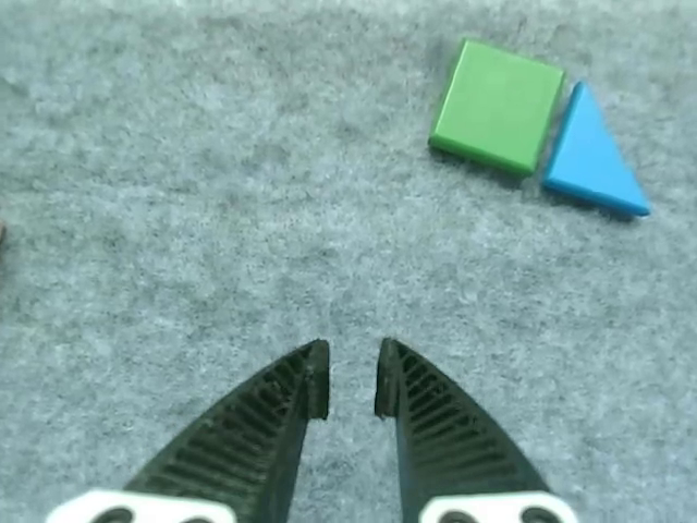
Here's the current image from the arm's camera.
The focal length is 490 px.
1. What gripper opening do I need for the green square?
About 0.035 metres.
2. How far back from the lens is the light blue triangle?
It's about 0.162 metres away.
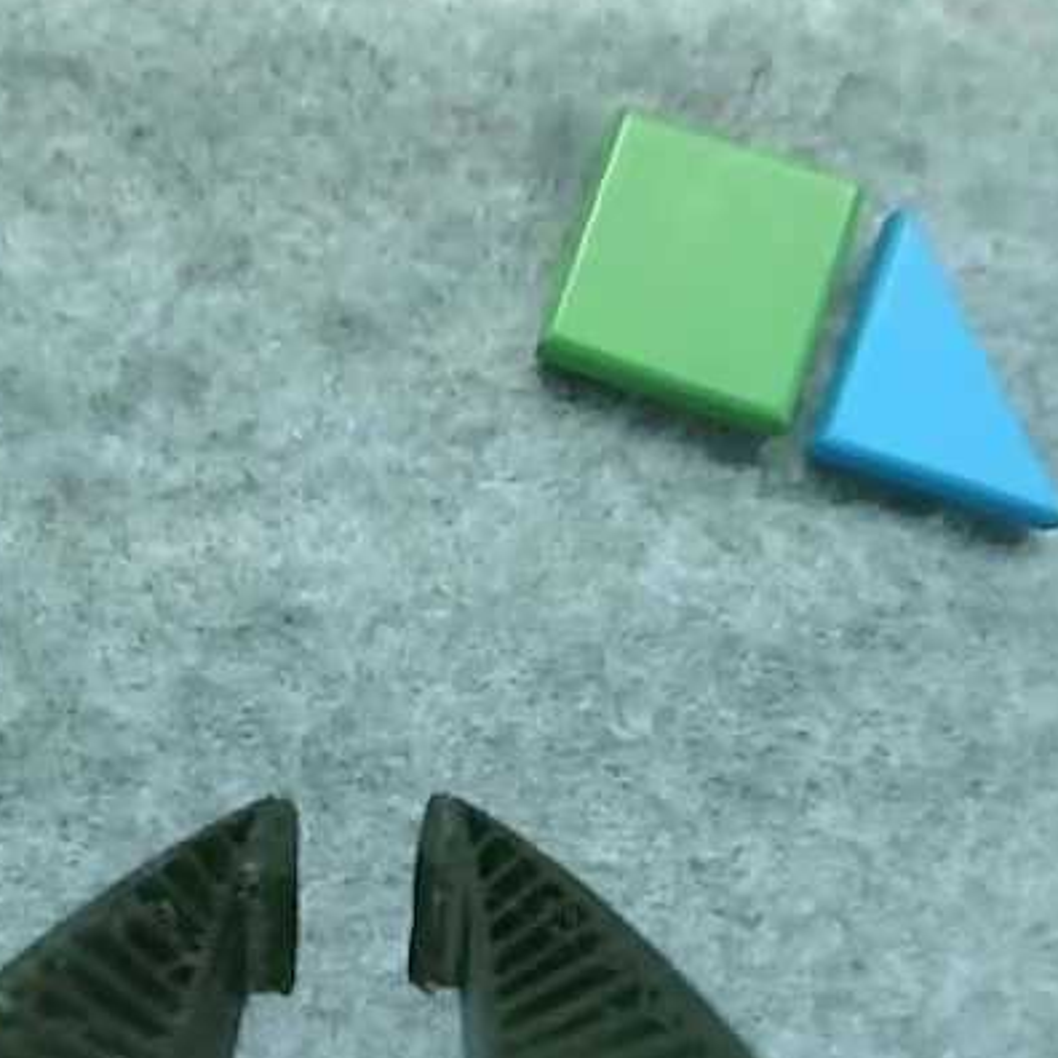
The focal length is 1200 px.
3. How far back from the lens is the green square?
It's about 0.164 metres away.
